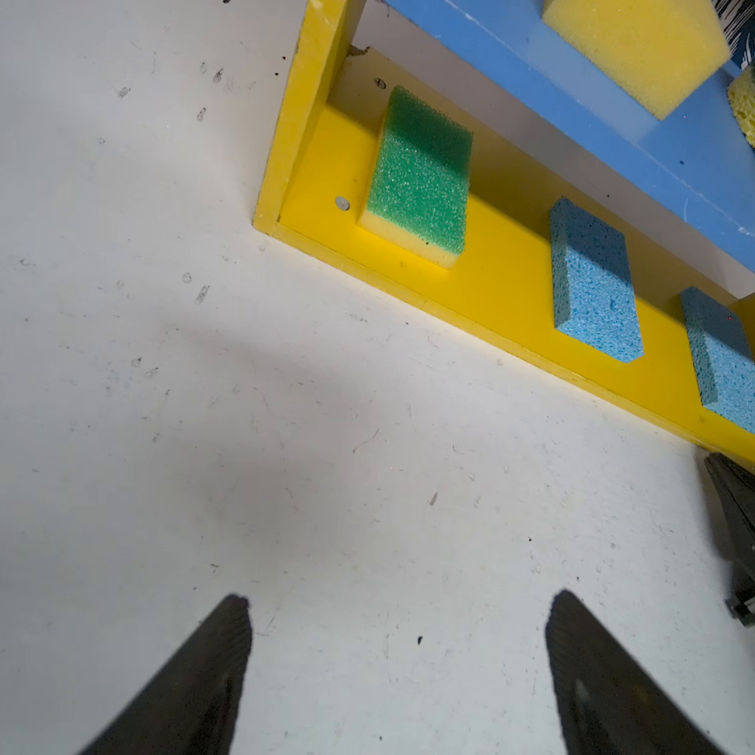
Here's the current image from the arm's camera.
What's the hand-relative offset to the yellow sponge at (657, 43)? [mm] Digits only. Count right and up and forward as positive.
(101, 118, 131)
What's the hand-relative offset to the green sponge at (413, 213)? [mm] Digits only. Count right and up and forward as positive.
(14, 50, 210)
From the tips of the fingers, how far forward along the approach axis is the blue sponge at (594, 289)? [mm] Digits only.
255
